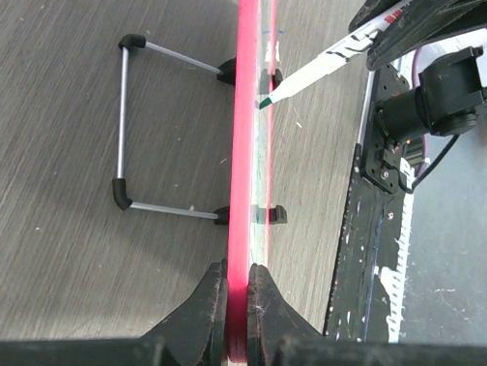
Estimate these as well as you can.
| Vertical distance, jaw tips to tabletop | 204mm |
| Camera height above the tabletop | 327mm |
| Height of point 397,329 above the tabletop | 0mm |
